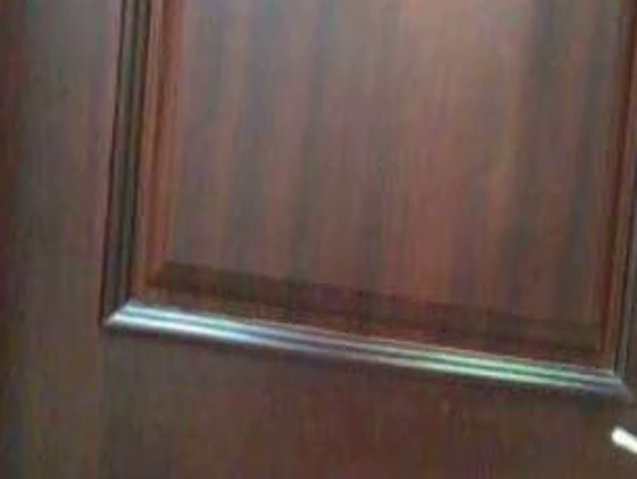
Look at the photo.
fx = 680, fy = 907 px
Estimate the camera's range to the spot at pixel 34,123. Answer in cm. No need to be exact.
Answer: In this image, the depth of the spot at pixel 34,123 is roughly 57 cm.
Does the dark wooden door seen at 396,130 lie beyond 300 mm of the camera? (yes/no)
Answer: yes
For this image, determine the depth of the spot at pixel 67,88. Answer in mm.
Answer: The spot at pixel 67,88 sits 574 mm from the camera.
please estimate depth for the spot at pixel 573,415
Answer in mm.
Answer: The spot at pixel 573,415 sits 541 mm from the camera.
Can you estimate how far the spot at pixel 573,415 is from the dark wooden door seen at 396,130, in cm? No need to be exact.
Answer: The real-world distance between the dark wooden door seen at 396,130 and the spot at pixel 573,415 is approximately 23 cm.
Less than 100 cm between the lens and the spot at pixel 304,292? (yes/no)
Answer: yes
